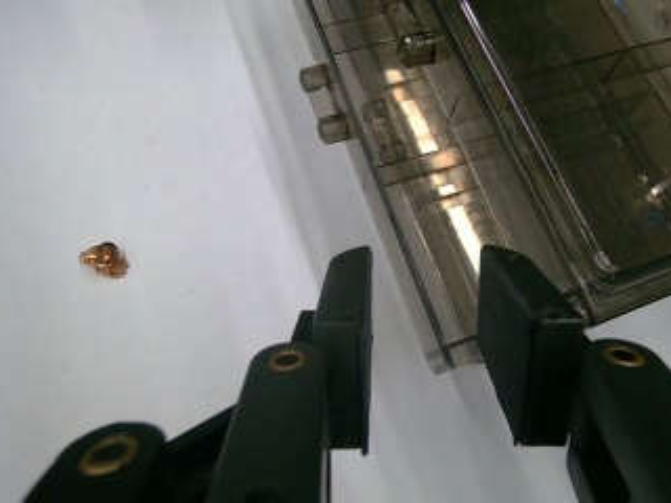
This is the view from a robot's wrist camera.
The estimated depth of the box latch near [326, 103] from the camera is 7.2 in.
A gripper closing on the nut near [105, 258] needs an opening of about 0.7 in.
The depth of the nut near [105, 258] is 8.0 in.
